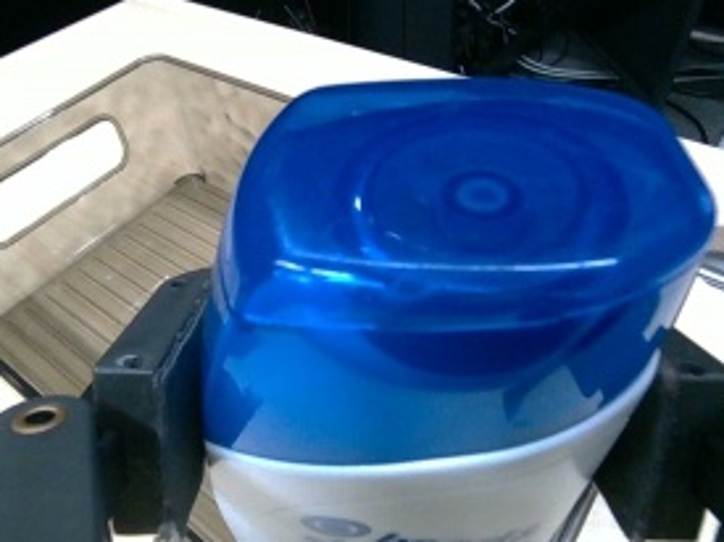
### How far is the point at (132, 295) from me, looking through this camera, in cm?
About 27.3 centimetres.

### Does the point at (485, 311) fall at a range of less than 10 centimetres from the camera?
yes

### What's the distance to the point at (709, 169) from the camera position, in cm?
It's roughly 31.3 centimetres from the lens.

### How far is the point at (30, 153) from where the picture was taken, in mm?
It's 247 millimetres away.

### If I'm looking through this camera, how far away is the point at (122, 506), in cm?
The depth is 7.1 centimetres.

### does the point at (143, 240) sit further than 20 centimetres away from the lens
yes

